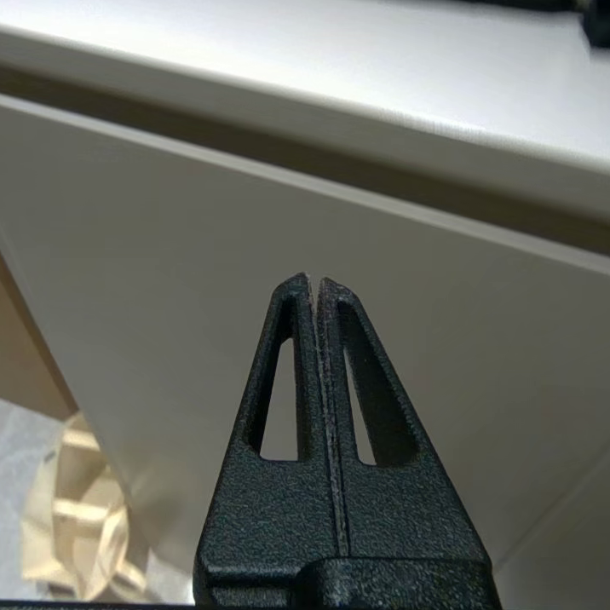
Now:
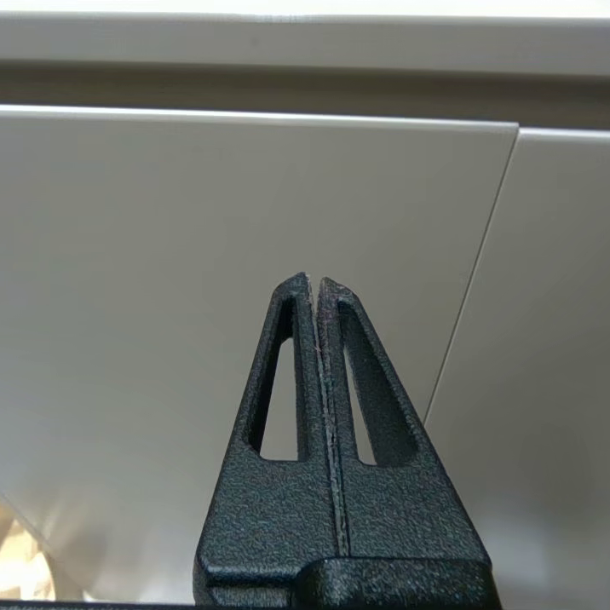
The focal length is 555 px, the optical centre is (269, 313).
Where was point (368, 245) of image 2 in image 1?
[526, 353]
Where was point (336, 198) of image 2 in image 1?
[507, 304]
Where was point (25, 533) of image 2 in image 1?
[115, 483]
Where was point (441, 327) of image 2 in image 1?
[578, 447]
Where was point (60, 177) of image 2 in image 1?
[244, 213]
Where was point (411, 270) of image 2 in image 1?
[564, 388]
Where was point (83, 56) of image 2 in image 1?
[299, 120]
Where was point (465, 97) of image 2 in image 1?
out of view
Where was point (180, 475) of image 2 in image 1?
hidden
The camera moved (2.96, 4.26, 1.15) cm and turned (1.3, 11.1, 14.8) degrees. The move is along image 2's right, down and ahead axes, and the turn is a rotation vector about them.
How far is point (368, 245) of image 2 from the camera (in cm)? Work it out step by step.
Same point in image 1: (526, 353)
Lens distortion: small
Without the rotation = (526, 353) rotated by (-1.3, -11.1, -14.8) degrees = (409, 313)
Shift in y = 313 - 245 = 68 px
Pixels from centre = 313 - 313 = 0 px
Depth = (focal length * move down - pixels from centre * move ahead) / shift = (555 * 4.26 - 0 * 1.15) / 68 = (2364.3 - 0) / 68 = 2364.3 / 68 = 34.8 cm
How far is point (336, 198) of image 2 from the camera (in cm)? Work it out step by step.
Same point in image 1: (507, 304)
Lens distortion: small
Without the rotation = (507, 304) rotated by (-1.3, -11.1, -14.8) degrees = (381, 273)
Shift in y = 273 - 198 = 75 px
Pixels from centre = 273 - 313 = -40 px
Depth = (focal length * move down - pixels from centre * move ahead) / shift = (555 * 4.26 - (-40) * 1.15) / 75 = (2364.3 - (-46)) / 75 = 2410.3 / 75 = 32.1 cm
